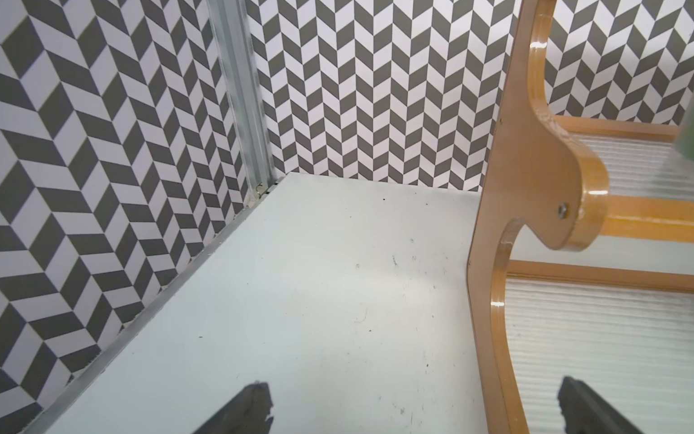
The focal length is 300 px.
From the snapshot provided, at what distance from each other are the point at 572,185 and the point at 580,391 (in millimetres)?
78

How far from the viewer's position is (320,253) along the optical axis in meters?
0.352

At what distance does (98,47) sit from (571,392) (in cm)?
39.2

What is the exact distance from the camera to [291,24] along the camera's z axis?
426 millimetres

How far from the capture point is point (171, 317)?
0.304m

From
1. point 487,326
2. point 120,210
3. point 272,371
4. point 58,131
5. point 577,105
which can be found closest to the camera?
point 487,326

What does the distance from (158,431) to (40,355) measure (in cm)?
12.7

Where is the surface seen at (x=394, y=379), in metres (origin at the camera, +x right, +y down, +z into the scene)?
(0.037, 0.115, 0.227)

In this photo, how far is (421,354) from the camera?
0.792ft

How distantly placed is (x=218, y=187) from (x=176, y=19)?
188 millimetres

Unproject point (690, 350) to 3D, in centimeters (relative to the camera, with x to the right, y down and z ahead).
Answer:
(29.3, 10.7, 21.5)

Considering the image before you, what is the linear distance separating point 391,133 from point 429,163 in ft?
0.253

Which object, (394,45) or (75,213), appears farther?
(394,45)

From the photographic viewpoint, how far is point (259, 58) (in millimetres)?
454

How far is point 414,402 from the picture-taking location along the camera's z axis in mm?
213

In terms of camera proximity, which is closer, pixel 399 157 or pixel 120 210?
pixel 120 210

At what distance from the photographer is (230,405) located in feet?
0.283

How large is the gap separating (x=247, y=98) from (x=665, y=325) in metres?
0.545

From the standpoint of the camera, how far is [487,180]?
239 millimetres

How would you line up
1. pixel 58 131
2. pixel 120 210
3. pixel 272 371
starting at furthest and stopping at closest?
pixel 120 210, pixel 58 131, pixel 272 371

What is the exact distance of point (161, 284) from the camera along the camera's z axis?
37.9 centimetres

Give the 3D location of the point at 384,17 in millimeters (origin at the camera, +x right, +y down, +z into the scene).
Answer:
(53, -248, 394)

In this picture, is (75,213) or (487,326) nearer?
(487,326)
